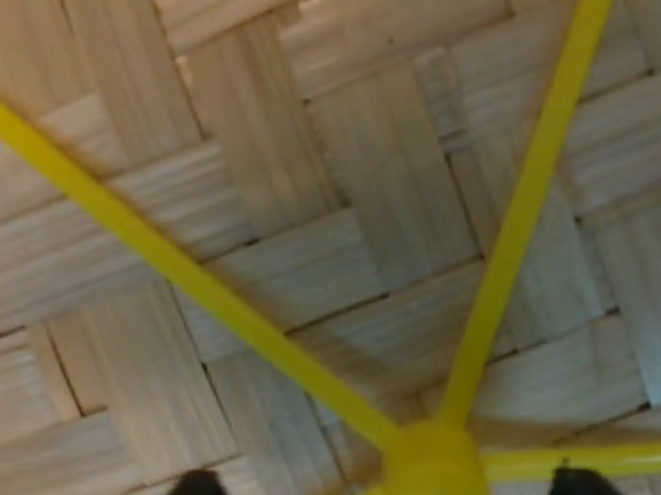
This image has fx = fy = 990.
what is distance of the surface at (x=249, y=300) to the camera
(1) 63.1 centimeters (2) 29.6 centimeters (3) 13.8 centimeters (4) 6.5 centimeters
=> (3)
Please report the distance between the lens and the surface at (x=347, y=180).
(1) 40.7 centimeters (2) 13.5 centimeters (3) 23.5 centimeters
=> (2)
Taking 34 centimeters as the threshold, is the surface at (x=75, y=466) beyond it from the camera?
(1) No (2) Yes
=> (1)
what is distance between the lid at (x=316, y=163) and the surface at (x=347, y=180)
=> 0.5 centimeters.
